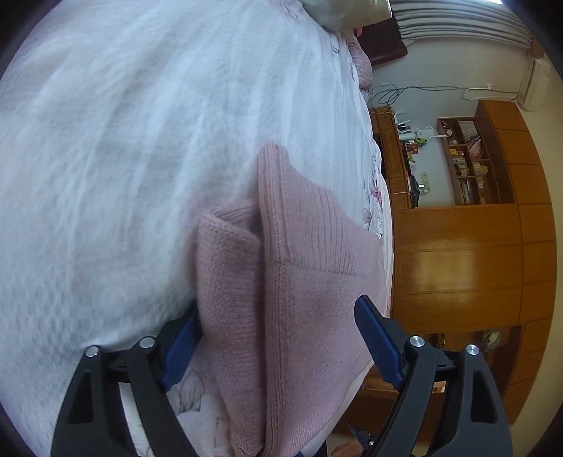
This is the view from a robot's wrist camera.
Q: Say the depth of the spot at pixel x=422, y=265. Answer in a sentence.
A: The spot at pixel x=422, y=265 appears at a camera distance of 61.8 in.
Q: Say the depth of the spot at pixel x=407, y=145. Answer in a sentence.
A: The spot at pixel x=407, y=145 appears at a camera distance of 83.8 in.
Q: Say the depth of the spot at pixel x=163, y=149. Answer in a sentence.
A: The spot at pixel x=163, y=149 appears at a camera distance of 3.0 in.
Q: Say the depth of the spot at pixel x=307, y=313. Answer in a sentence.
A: The spot at pixel x=307, y=313 appears at a camera distance of 5.7 in.
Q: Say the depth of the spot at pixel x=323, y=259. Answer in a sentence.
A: The spot at pixel x=323, y=259 appears at a camera distance of 6.5 in.
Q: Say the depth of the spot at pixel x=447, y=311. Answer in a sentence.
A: The spot at pixel x=447, y=311 appears at a camera distance of 54.5 in.
